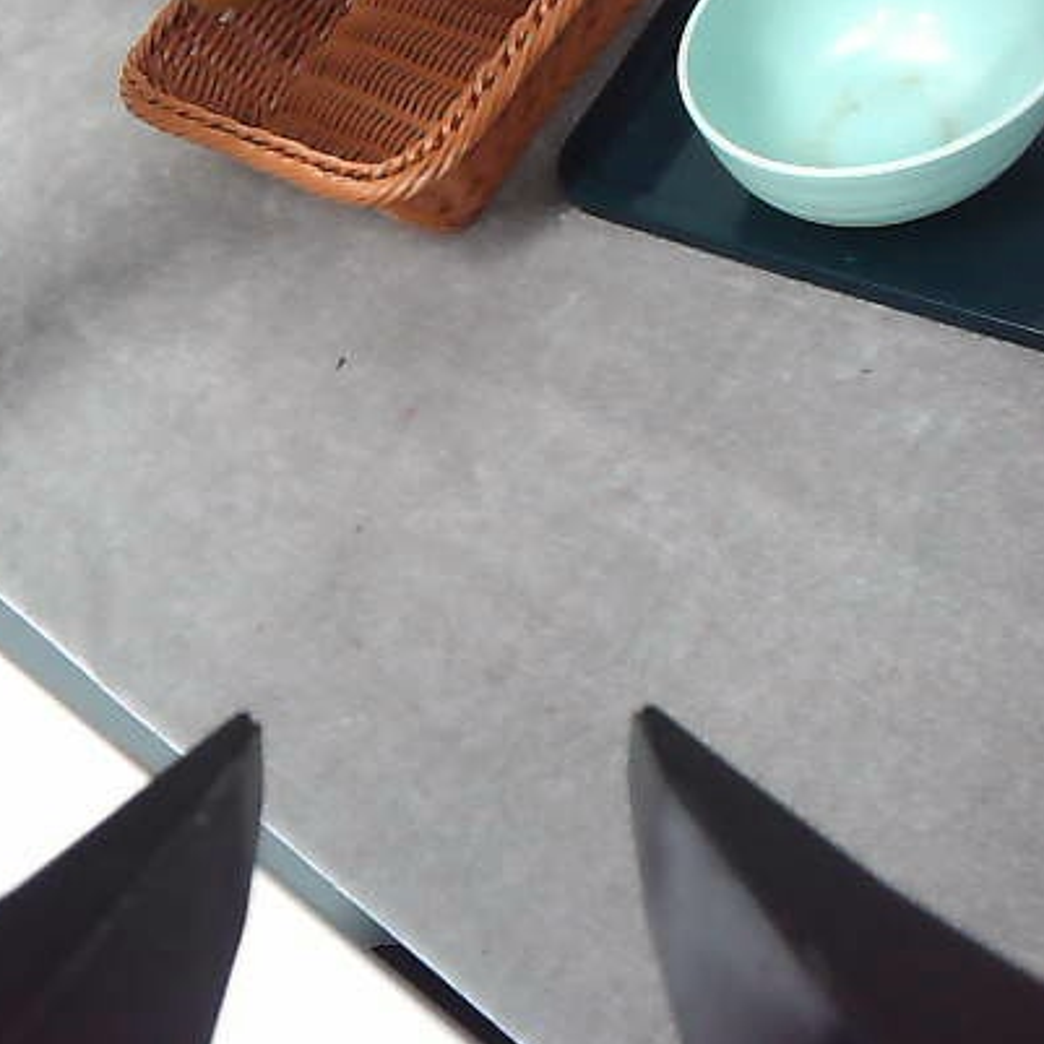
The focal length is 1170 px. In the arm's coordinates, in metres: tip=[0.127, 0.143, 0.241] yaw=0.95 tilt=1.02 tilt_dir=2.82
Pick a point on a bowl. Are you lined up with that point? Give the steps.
Bowl: pixel (878, 55)
Where the gripper would land, going straight down: (819, 1038)
Offset right in the image ≈ 0.075 m
Offset up in the image ≈ 0.307 m
Image right, in the arm's axes = (cos(yaw), sin(yaw)) = (cos(0.95), sin(0.95)) = (0.582, 0.813)
Image up, in the arm's axes = (-sin(yaw), cos(yaw)) = (-0.813, 0.582)
Move = offset right × image right + offset up × image up = 0.075 × (0.582, 0.813) + 0.307 × (-0.813, 0.582) = (-0.206, 0.240) m
Goal = tip + move = (0.127, 0.143) + (-0.206, 0.240) = (-0.079, 0.383) m
Distance to move = √((-0.206)² + 0.240²) = 0.316 m
Lined up (within 0.02 m)? 0.316 ≥ 0.02, so no
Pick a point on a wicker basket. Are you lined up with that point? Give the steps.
Wicker basket: pixel (394, 79)
Where the gripper would land, going straight down: (819, 1038)
Offset right in the image ≈ -0.115 m
Offset up in the image ≈ 0.384 m
Image right, in the arm's axes = (cos(yaw), sin(yaw)) = (cos(0.95), sin(0.95)) = (0.582, 0.813)
Image up, in the arm's axes = (-sin(yaw), cos(yaw)) = (-0.813, 0.582)
Move = offset right × image right + offset up × image up = -0.115 × (0.582, 0.813) + 0.384 × (-0.813, 0.582) = (-0.379, 0.130) m
Goal = tip + move = (0.127, 0.143) + (-0.379, 0.130) = (-0.252, 0.273) m
Distance to move = √((-0.379)² + 0.130²) = 0.401 m
Lined up (within 0.02 m)? 0.401 ≥ 0.02, so no
